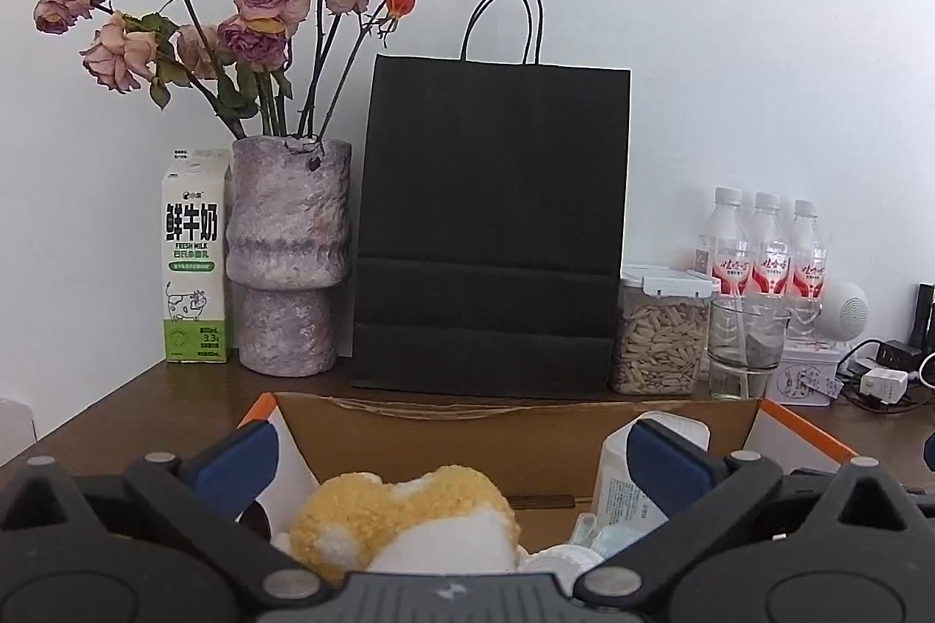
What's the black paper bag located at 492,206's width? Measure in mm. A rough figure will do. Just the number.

246

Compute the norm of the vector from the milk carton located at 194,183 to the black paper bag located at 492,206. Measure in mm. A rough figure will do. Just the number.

309

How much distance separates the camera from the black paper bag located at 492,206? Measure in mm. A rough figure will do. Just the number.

507

